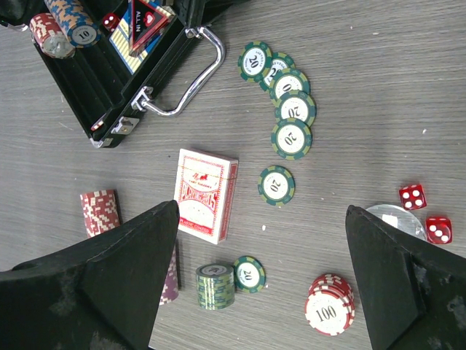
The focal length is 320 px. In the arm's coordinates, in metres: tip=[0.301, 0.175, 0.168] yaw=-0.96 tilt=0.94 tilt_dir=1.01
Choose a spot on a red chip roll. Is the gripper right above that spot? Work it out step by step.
Red chip roll: at (100, 211)
Spot straight below the gripper: (343, 188)
Gap right in the image ~ -0.297 m
Gap up in the image ~ -0.040 m
Image right, in the arm's axes = (cos(yaw), sin(yaw)) = (cos(-0.96), sin(-0.96)) = (0.574, -0.819)
Image up, in the arm's axes = (-sin(yaw), cos(yaw)) = (0.819, 0.574)
Move = gap right * image right + gap up * image up = -0.297 * (0.574, -0.819) + (-0.040) * (0.819, 0.574) = (-0.203, 0.220) m
New position = tip + move = (0.301, 0.175) + (-0.203, 0.220) = (0.098, 0.395) m
Length of the move = sqrt((-0.203)**2 + 0.220**2) = 0.299 m
Lined up (within 0.02 m)? 0.299 >= 0.02, so no
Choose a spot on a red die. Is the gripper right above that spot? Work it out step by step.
Red die: at (438, 226)
Spot straight below the gripper: (343, 188)
Gap right in the image ~ 0.077 m
Gap up in the image ~ -0.026 m
Image right, in the arm's axes = (cos(yaw), sin(yaw)) = (cos(-0.96), sin(-0.96)) = (0.574, -0.819)
Image up, in the arm's axes = (-sin(yaw), cos(yaw)) = (0.819, 0.574)
Move = gap right * image right + gap up * image up = 0.077 * (0.574, -0.819) + (-0.026) * (0.819, 0.574) = (0.023, -0.078) m
New position = tip + move = (0.301, 0.175) + (0.023, -0.078) = (0.324, 0.097) m
Length of the move = sqrt(0.023**2 + (-0.078)**2) = 0.081 m
Lined up (within 0.02 m)? 0.081 >= 0.02, so no
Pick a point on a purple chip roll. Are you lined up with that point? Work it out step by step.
Purple chip roll: at (172, 286)
Spot straight below the gripper: (343, 188)
Gap right in the image ~ -0.192 m
Gap up in the image ~ -0.122 m
Image right, in the arm's axes = (cos(yaw), sin(yaw)) = (cos(-0.96), sin(-0.96)) = (0.574, -0.819)
Image up, in the arm's axes = (-sin(yaw), cos(yaw)) = (0.819, 0.574)
Move = gap right * image right + gap up * image up = -0.192 * (0.574, -0.819) + (-0.122) * (0.819, 0.574) = (-0.210, 0.087) m
New position = tip + move = (0.301, 0.175) + (-0.210, 0.087) = (0.091, 0.262) m
Length of the move = sqrt((-0.210)**2 + 0.087**2) = 0.227 m
Lined up (within 0.02 m)? 0.227 >= 0.02, so no
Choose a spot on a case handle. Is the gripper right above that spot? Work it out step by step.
Case handle: at (143, 105)
Spot straight below the gripper: (343, 188)
Gap right in the image ~ -0.212 m
Gap up in the image ~ 0.085 m
Image right, in the arm's axes = (cos(yaw), sin(yaw)) = (cos(-0.96), sin(-0.96)) = (0.574, -0.819)
Image up, in the arm's axes = (-sin(yaw), cos(yaw)) = (0.819, 0.574)
Move = gap right * image right + gap up * image up = -0.212 * (0.574, -0.819) + 0.085 * (0.819, 0.574) = (-0.052, 0.222) m
New position = tip + move = (0.301, 0.175) + (-0.052, 0.222) = (0.249, 0.397) m
Length of the move = sqrt((-0.052)**2 + 0.222**2) = 0.228 m
Lined up (within 0.02 m)? 0.228 >= 0.02, so no
